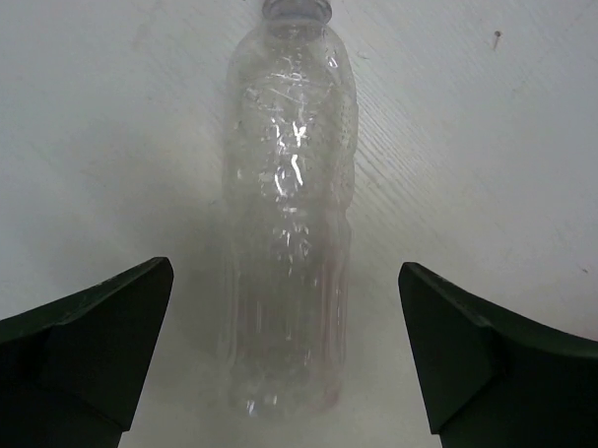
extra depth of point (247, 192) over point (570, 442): 0.154 meters
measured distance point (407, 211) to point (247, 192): 0.091 meters
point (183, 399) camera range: 0.229 meters
